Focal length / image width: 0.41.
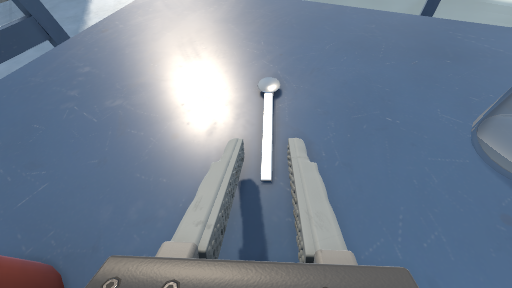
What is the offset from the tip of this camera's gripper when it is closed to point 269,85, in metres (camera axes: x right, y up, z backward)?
(0.007, 0.066, -0.068)

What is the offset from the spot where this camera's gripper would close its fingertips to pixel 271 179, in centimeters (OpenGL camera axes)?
(0.5, -2.4, -0.3)

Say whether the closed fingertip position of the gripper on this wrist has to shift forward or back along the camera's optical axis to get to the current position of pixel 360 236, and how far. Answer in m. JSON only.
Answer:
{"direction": "back", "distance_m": 0.023}

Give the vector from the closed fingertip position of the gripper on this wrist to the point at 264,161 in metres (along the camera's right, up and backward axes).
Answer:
(-0.001, -0.011, -0.012)

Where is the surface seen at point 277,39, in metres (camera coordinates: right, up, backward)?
(0.028, 0.137, -0.291)

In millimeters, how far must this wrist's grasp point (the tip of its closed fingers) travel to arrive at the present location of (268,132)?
31

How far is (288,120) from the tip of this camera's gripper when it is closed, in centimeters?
5.3

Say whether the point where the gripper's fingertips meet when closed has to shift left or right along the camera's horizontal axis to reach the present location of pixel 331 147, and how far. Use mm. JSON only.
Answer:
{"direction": "right", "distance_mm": 56}

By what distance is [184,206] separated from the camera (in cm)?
16.6

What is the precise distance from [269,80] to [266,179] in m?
0.116

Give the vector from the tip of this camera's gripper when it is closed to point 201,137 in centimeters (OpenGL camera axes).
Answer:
(-5.8, 0.9, -3.6)

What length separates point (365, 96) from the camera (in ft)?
0.720

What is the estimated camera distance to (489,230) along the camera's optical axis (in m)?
0.142

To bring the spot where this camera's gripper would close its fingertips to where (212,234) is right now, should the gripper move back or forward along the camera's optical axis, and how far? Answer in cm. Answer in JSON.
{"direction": "back", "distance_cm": 8.5}

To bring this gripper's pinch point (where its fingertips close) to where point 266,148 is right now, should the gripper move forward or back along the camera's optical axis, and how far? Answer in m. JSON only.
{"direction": "forward", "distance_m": 0.019}

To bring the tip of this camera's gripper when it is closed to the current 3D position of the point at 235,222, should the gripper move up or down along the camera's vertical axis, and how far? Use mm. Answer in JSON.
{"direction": "down", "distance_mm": 52}

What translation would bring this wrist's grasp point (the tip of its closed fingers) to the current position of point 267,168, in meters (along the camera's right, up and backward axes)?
(0.002, -0.016, -0.008)

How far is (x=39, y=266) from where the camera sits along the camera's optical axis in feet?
0.451
